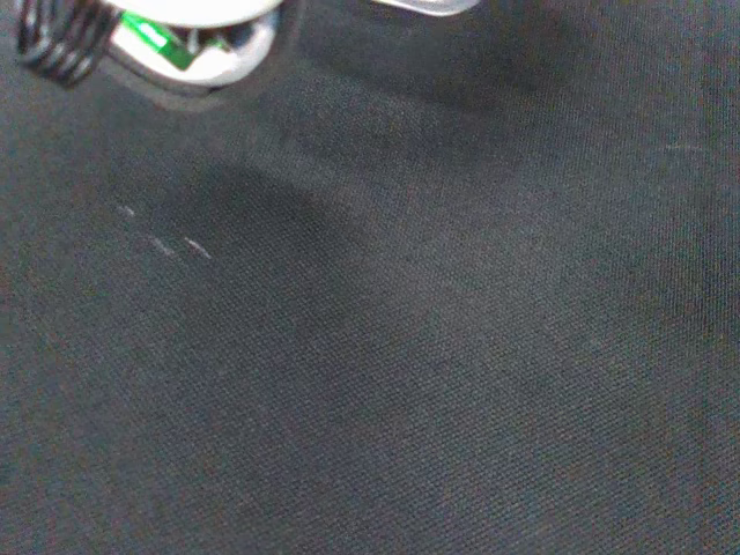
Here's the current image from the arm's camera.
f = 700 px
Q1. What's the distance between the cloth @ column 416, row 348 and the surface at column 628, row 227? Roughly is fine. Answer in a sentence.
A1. My estimate is 5 cm.

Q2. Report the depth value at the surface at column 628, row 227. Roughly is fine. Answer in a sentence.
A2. The camera is 14 cm from the surface at column 628, row 227.

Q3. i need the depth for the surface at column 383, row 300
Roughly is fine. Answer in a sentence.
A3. I'd say 13 cm.

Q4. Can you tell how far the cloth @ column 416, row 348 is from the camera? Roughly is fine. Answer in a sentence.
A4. That's 13 cm.

